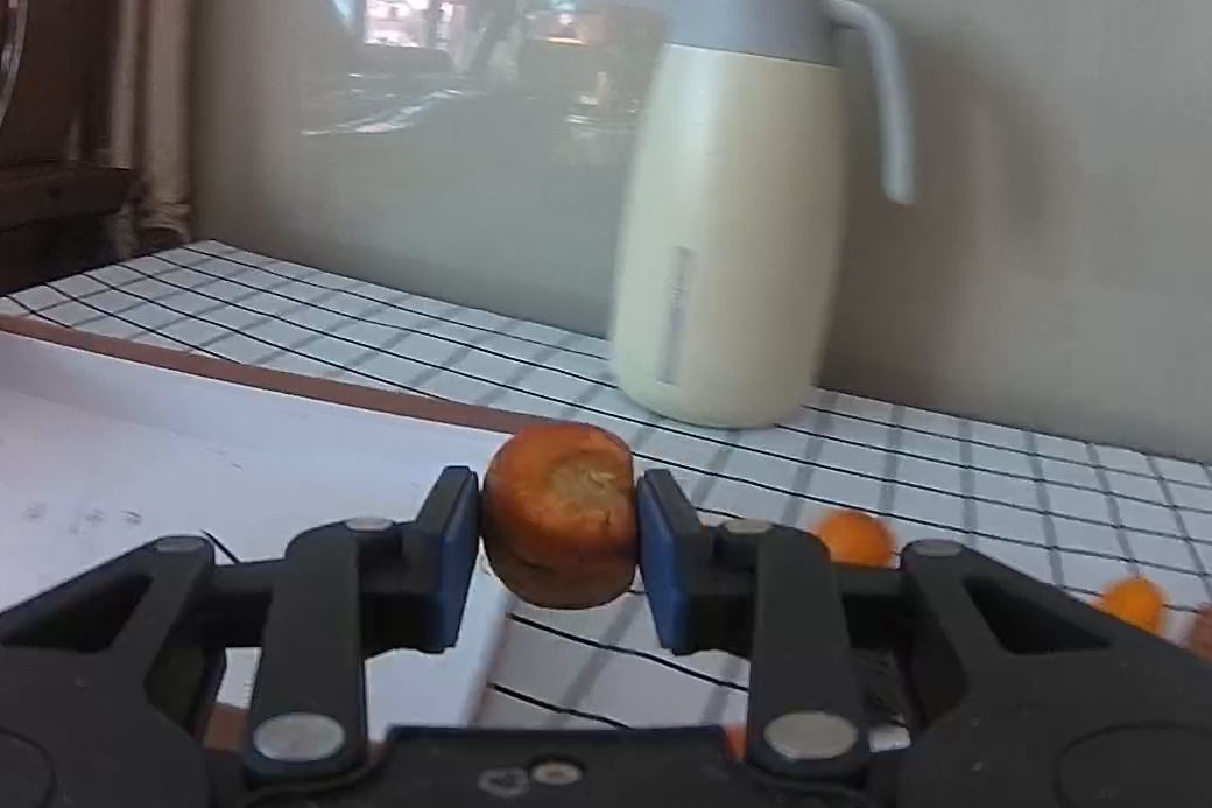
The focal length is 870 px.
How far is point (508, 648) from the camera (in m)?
0.301
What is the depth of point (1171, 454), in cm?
50.3
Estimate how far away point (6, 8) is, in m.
0.646
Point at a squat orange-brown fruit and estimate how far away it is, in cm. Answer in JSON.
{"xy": [559, 531], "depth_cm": 12.3}
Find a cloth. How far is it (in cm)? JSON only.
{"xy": [1163, 542], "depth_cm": 38.2}
